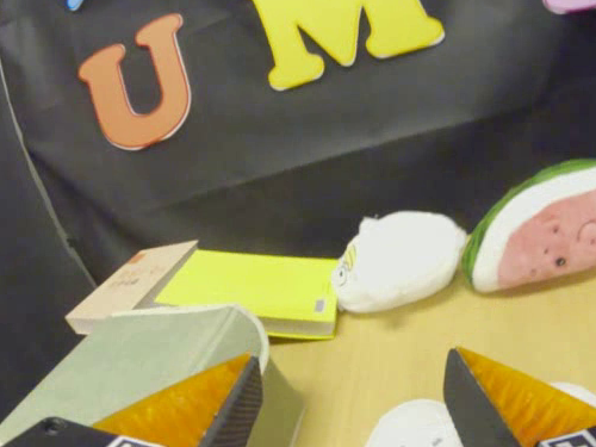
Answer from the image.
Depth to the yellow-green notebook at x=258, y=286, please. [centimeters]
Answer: ~51.9 cm
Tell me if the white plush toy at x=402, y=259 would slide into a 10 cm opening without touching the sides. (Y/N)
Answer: N
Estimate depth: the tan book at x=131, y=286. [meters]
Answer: ~0.518 m
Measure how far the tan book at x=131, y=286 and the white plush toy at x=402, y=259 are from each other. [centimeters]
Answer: ~41.7 cm
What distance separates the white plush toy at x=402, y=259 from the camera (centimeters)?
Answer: ~46.9 cm
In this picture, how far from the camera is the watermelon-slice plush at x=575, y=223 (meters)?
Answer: ~0.409 m
